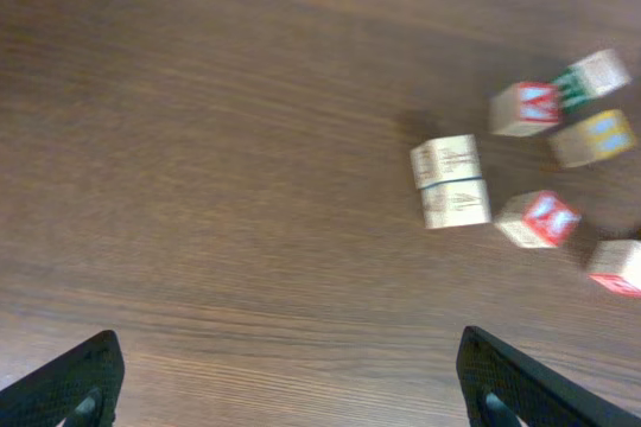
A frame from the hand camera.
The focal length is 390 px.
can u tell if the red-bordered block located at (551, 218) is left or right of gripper Right
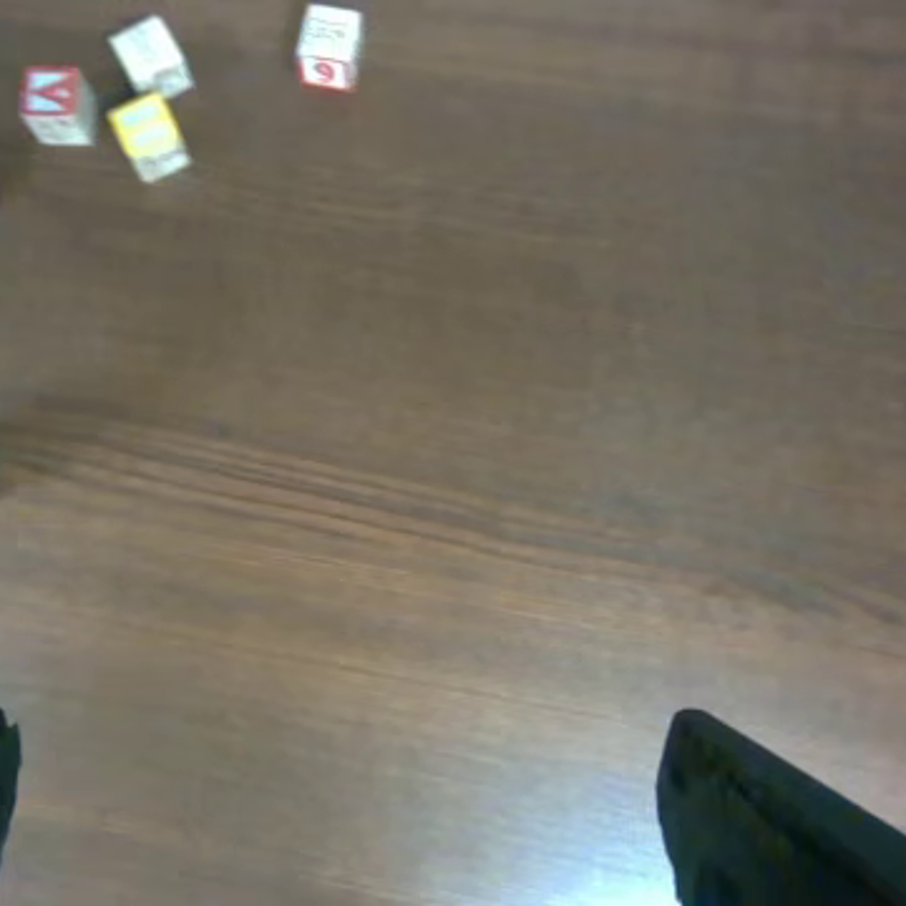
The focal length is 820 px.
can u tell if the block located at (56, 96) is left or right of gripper Left
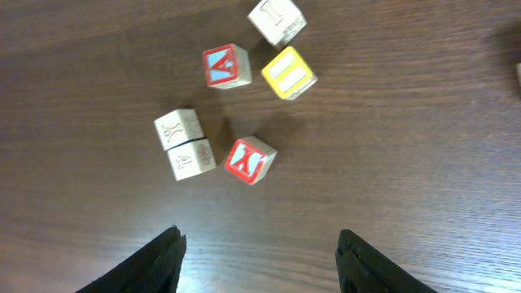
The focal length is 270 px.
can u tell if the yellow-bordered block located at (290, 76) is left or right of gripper Right
